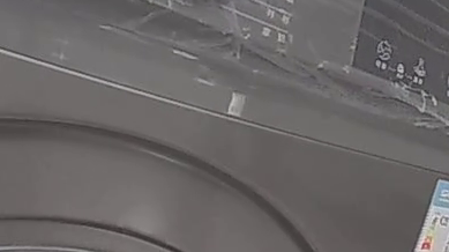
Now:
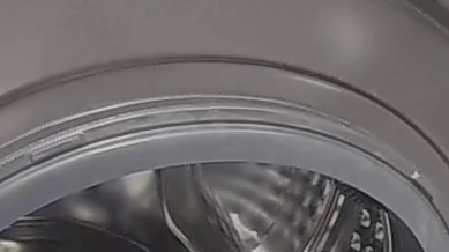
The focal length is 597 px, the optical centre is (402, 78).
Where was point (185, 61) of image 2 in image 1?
[5, 221]
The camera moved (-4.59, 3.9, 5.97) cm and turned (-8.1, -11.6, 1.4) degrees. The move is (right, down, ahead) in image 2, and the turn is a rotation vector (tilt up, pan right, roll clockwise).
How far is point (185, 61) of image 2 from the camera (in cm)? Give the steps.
In image 1: (5, 221)
Lens distortion: too large to triangulate
Estimated depth: about 21.9 cm
